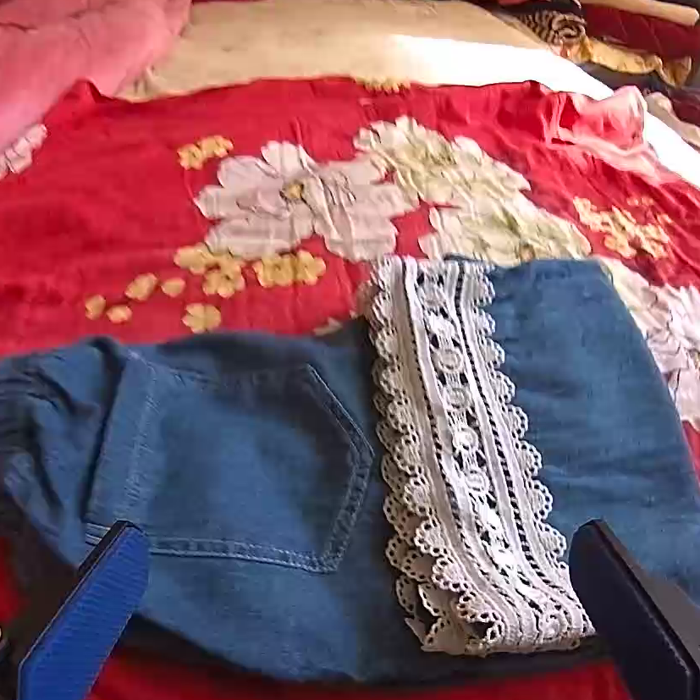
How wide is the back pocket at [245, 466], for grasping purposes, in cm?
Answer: Measured across, the back pocket at [245, 466] comes to 11.3 cm.
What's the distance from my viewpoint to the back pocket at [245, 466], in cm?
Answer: From the viewpoint of this photo, the back pocket at [245, 466] is 21.7 cm away.
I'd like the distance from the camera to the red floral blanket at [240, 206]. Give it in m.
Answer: From the viewpoint of this photo, the red floral blanket at [240, 206] is 0.368 m away.
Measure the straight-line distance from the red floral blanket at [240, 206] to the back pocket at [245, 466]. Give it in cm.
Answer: Measured point to point, the red floral blanket at [240, 206] and the back pocket at [245, 466] are 23.0 cm apart.
